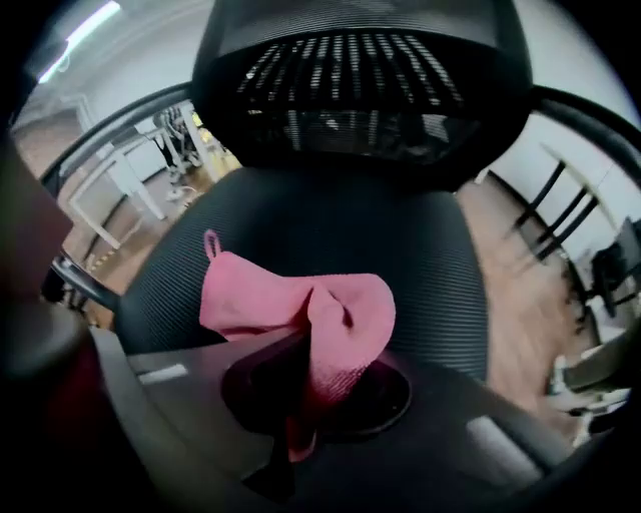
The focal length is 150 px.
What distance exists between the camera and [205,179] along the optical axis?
4.338ft

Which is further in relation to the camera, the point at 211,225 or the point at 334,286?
the point at 211,225

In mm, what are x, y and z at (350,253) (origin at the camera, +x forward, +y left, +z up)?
(149, -29, -2)

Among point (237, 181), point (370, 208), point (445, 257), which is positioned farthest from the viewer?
point (237, 181)

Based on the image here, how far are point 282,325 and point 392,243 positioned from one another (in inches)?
5.16

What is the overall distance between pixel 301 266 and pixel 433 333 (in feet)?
0.44

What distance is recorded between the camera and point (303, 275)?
0.14m

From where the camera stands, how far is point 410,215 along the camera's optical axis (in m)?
0.17

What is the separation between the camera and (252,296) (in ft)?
0.34

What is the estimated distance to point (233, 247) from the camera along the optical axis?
0.16m

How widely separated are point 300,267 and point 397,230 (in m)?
0.11

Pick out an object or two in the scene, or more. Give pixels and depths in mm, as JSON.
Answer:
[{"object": "ribbed seat", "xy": [331, 215], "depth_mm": 180}, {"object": "cloth", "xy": [289, 307], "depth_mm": 99}]

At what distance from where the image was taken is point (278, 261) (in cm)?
15.0

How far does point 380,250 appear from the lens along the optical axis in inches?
5.91

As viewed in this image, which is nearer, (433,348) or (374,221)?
(433,348)

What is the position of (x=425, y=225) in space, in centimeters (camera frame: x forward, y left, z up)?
(16.2, -12.7, 3.2)

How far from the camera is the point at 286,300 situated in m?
0.10
